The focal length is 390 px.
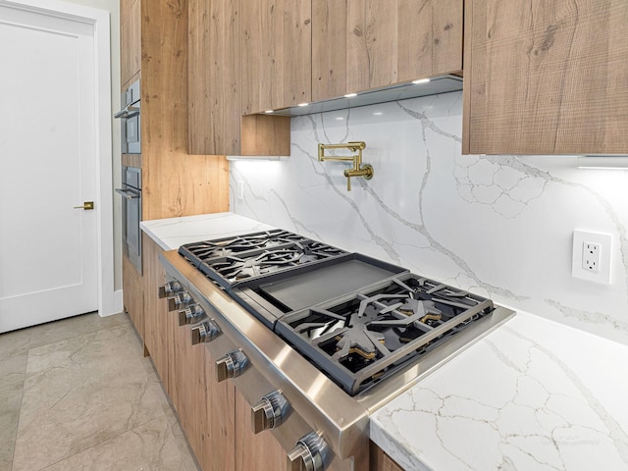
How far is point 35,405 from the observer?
208cm

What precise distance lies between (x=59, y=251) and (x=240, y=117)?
2.26m

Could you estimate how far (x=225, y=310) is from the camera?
1.12 meters

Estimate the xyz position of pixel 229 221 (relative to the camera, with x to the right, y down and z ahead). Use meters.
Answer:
(-0.52, -0.09, 2.39)

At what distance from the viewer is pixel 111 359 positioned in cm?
255

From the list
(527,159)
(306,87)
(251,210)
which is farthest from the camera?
(251,210)

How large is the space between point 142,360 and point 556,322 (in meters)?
2.41

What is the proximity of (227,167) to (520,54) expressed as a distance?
2188mm

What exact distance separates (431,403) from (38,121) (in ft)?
11.0

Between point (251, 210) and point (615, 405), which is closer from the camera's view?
point (615, 405)

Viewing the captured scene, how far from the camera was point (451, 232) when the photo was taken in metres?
1.23

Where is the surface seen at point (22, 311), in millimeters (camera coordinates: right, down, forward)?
(-2242, 584, 2973)

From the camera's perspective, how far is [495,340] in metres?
0.92

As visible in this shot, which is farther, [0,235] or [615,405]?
[0,235]

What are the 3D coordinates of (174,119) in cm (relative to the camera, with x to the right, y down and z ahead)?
(-87, -73, 242)

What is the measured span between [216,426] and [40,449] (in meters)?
1.10

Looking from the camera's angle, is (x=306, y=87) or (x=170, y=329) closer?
(x=306, y=87)

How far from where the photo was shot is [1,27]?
2.68 m

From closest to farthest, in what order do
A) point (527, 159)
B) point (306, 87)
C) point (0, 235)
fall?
point (527, 159)
point (306, 87)
point (0, 235)

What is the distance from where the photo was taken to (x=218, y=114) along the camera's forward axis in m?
1.96

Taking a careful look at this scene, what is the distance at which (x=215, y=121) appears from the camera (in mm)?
2004

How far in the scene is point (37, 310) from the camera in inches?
119

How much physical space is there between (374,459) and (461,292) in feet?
2.01
